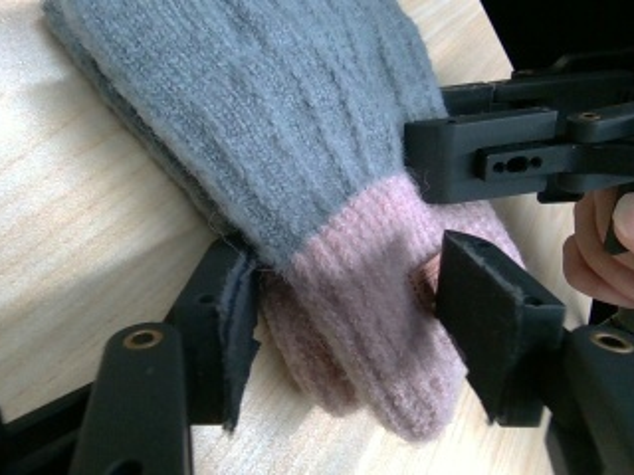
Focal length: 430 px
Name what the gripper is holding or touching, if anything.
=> The pink end of a knitted item
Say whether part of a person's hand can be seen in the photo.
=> Yes, at the right edge.
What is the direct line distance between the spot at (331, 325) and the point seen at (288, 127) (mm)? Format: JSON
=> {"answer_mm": 48}
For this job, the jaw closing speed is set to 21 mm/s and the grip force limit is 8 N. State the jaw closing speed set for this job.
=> 21 mm/s
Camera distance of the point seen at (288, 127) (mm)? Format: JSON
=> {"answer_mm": 102}
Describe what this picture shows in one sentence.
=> Black gripper jaws are around a grey and pink knitted item lying on a light wood-grain surface.
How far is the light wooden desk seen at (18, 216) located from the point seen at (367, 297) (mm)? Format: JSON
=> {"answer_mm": 76}
